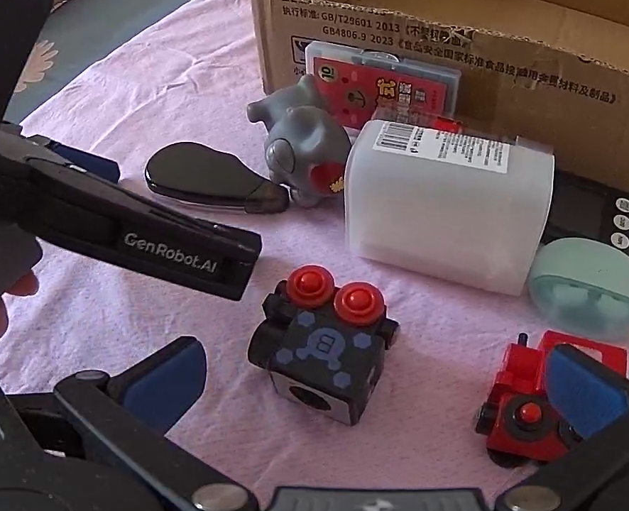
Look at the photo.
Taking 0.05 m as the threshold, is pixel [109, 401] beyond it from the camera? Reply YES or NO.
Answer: YES
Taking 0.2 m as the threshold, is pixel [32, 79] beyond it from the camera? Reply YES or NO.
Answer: YES
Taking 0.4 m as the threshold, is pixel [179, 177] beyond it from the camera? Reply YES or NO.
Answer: NO
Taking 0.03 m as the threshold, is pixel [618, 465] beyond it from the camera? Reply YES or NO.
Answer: YES
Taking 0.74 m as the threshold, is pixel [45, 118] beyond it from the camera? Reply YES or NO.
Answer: NO
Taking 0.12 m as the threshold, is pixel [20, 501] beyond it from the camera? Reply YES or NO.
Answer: NO
